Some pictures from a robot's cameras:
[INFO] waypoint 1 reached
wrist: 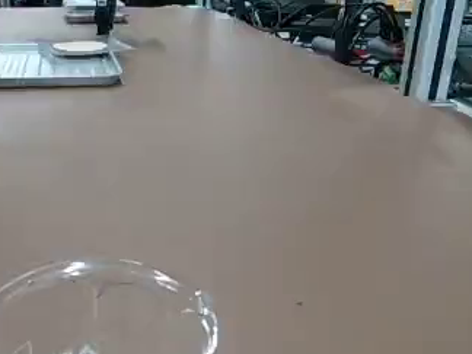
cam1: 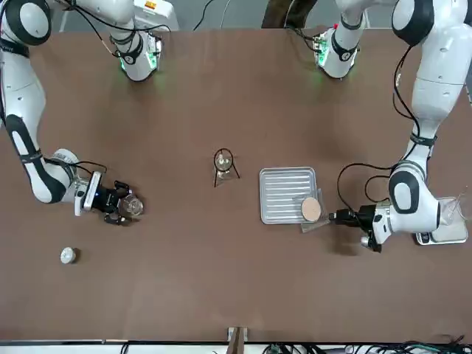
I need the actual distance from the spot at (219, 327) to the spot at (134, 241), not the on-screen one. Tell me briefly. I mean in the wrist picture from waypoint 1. 8.9 centimetres
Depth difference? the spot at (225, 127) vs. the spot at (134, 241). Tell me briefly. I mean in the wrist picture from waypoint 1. Roughly 22.4 centimetres farther from the camera.
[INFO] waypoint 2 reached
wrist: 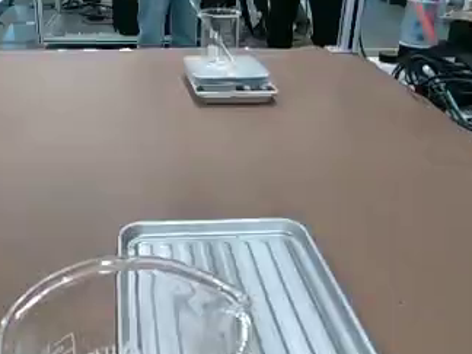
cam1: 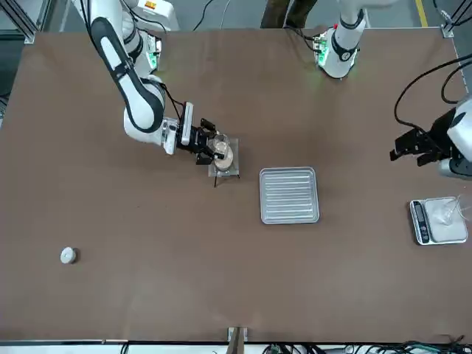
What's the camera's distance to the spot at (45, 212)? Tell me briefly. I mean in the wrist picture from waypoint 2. About 62.1 centimetres from the camera.
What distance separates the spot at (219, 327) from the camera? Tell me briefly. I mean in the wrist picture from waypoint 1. Maybe 25.1 centimetres.
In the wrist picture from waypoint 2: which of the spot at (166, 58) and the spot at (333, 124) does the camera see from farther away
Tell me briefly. Probably the spot at (166, 58).
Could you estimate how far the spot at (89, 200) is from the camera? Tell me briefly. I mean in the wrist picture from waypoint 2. Roughly 65.3 centimetres.
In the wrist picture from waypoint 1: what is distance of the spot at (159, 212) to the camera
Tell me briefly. Depth: 35.8 centimetres.
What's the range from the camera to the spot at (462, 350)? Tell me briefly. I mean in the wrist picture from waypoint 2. 48.0 centimetres from the camera.
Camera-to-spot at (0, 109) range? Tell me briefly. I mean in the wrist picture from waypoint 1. About 55.3 centimetres.
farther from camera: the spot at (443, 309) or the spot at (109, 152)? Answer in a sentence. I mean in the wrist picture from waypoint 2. My answer is the spot at (109, 152).
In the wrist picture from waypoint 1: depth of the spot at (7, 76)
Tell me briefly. Maybe 64.8 centimetres.
